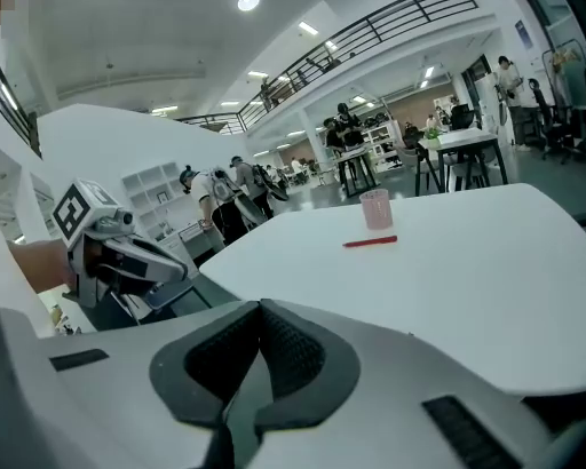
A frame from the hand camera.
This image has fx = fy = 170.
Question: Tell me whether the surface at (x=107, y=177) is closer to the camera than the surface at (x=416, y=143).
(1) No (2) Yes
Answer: 2

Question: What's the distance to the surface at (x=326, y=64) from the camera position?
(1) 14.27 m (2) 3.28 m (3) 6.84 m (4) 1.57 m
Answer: 2

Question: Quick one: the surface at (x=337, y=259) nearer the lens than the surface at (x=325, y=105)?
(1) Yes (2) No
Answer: 1

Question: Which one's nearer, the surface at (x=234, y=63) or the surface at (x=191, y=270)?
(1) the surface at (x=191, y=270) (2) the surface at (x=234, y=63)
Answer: 1

